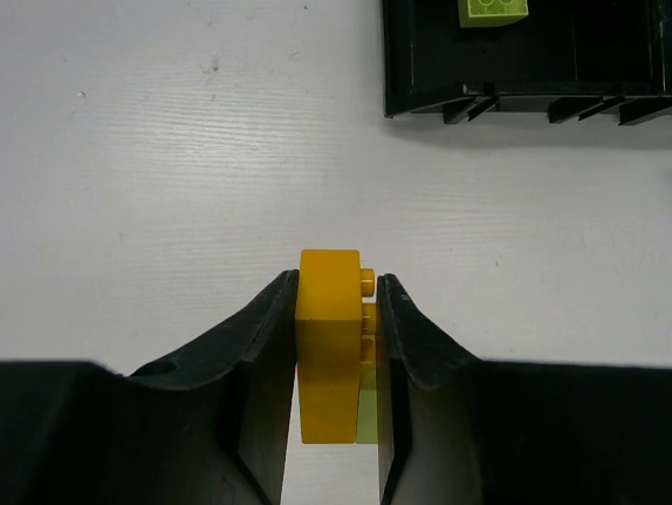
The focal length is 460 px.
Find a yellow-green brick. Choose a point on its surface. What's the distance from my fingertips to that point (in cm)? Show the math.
Where the fingertips would meet: at (334, 283), depth ≈ 14.9 cm
Yellow-green brick: at (489, 0), depth ≈ 34.4 cm
Forward = object depth - fingertip depth = 34.4 - 14.9 = 19.5 cm
Right of the fingertips ≈ 11.0 cm
Down from the fingertips ≈ -19.1 cm
Straight-line distance = √(forward² + right² + down²) = √(19.5² + 11.0² + (-19.1)²) = 29.4 cm
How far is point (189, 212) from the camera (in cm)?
33.4
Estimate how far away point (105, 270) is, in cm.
32.5
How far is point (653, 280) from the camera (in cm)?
37.7
